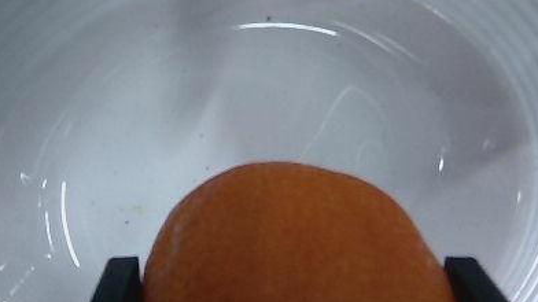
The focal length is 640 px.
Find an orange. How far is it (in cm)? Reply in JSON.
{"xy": [291, 273], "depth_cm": 12.0}
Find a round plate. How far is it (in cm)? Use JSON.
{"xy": [196, 14], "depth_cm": 16.5}
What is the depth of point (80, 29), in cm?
15.4
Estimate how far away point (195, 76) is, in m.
0.185
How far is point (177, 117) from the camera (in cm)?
19.2
